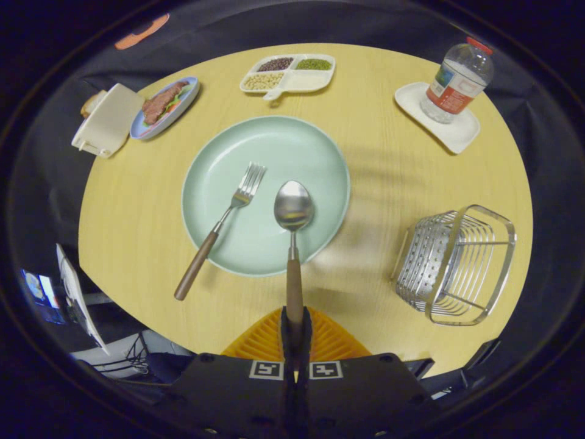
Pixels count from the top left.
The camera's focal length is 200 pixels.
> From this vantage point, how far off is the pale green plate located at (212, 158)?
0.24 meters
> I'd like the distance from the camera to the spoon located at (293, 210).
0.20 meters
> If you stretched a string from the pale green plate located at (212, 158) straight to the point at (296, 80), how long would it be?
0.21 meters
> Tell me the distance from the camera to the fork located at (206, 247).
0.19 meters
> So how far away from us is the point at (270, 277) in this picture?
0.21 meters
> What is the depth value of the point at (359, 212)?
0.21 meters
